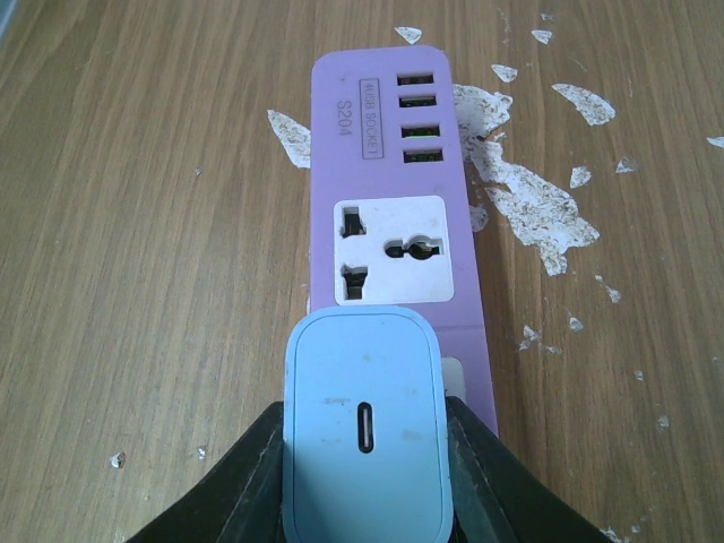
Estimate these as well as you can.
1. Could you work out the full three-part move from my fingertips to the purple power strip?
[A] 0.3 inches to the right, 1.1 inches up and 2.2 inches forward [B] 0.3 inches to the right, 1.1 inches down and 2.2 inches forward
A
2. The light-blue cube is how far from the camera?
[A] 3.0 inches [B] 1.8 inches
A
